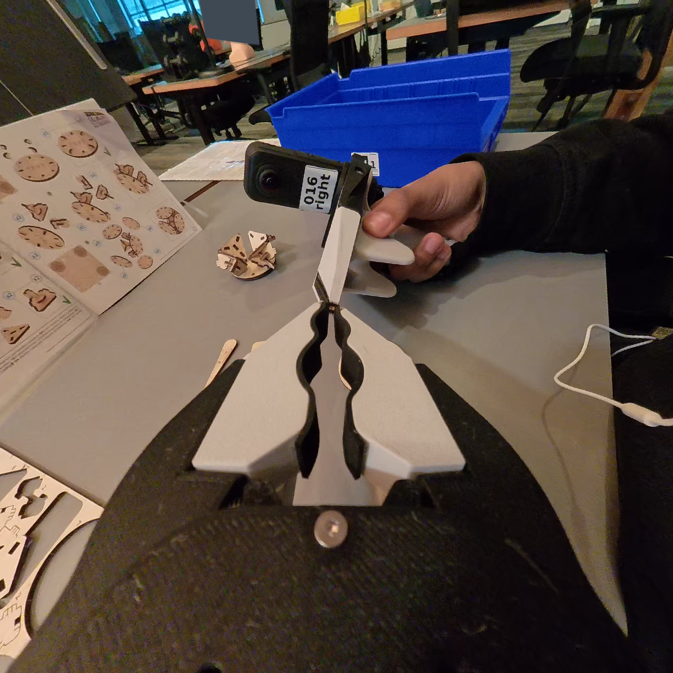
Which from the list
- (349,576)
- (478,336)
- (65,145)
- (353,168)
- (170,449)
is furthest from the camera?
(65,145)

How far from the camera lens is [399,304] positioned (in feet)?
0.842

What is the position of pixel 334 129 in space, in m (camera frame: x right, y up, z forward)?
(-0.003, 0.274, 0.373)

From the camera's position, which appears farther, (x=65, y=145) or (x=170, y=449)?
(x=65, y=145)

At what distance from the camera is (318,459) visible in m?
0.180

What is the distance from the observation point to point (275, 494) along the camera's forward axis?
0.060 meters

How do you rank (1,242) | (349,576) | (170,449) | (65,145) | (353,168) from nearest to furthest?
1. (349,576)
2. (170,449)
3. (353,168)
4. (1,242)
5. (65,145)

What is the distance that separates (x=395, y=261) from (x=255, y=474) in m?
0.153

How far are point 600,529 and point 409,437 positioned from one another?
146mm

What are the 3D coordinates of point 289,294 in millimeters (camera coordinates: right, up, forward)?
(-49, 44, 291)

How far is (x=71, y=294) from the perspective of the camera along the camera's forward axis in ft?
0.979

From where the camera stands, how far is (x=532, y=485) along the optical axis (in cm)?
6.1

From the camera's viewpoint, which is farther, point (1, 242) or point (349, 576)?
point (1, 242)

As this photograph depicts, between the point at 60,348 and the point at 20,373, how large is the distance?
0.036 meters

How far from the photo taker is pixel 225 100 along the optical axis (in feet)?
6.727

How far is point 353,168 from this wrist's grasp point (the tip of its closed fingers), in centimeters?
10.5

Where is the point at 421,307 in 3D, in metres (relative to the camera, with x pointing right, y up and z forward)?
(0.075, 0.026, 0.250)

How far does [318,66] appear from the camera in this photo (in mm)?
1907

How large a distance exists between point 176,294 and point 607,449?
38.8cm

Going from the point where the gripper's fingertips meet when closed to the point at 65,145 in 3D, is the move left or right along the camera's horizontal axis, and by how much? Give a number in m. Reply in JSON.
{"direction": "left", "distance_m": 0.289}

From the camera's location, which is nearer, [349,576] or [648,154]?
[349,576]

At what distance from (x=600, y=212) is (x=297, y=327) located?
28.7 centimetres

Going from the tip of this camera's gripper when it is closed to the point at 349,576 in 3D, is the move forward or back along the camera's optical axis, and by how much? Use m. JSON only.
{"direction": "back", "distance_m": 0.108}

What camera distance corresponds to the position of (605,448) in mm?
159

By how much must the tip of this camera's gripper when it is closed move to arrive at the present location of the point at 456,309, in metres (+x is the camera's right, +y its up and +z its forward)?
(0.103, 0.009, 0.089)

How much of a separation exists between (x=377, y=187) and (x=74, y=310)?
335 millimetres

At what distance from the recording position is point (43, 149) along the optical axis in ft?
0.942
